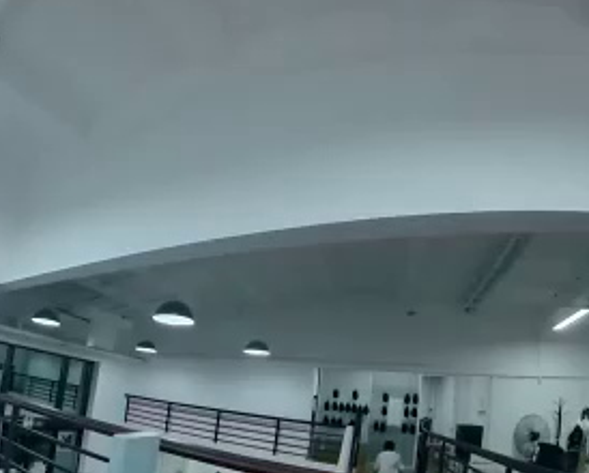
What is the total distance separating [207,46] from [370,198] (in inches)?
65.69

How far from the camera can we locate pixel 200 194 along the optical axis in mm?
2017

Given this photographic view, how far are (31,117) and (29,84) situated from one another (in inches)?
14.94

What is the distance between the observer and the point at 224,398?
6465 millimetres

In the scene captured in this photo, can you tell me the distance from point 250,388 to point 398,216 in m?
5.987

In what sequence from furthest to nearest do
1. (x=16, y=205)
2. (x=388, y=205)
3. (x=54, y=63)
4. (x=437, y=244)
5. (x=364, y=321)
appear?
(x=364, y=321) → (x=437, y=244) → (x=16, y=205) → (x=54, y=63) → (x=388, y=205)

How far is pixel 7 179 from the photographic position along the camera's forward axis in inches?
103.04

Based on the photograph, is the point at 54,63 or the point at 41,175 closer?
the point at 54,63

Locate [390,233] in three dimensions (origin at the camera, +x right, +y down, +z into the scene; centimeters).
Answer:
(47.2, -2.4, 175.6)

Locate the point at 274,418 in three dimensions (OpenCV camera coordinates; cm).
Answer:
(-18.9, 358.3, 607.3)

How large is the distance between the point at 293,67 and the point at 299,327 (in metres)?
5.068

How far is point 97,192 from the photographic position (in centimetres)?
237.6

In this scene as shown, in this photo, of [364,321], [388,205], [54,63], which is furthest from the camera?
[364,321]

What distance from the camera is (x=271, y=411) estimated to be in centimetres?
623.7

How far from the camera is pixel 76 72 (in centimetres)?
225.3

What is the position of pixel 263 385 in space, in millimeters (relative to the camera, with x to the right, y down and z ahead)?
(-492, 3084, 6501)

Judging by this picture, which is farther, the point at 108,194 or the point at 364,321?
the point at 364,321

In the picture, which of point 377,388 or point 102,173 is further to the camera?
point 377,388

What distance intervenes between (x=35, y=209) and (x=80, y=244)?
1107 millimetres

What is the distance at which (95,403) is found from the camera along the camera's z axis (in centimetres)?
581.3

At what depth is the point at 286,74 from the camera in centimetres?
229.9

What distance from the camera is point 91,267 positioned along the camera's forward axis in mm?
2109

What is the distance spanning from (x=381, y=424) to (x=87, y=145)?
717.1 cm
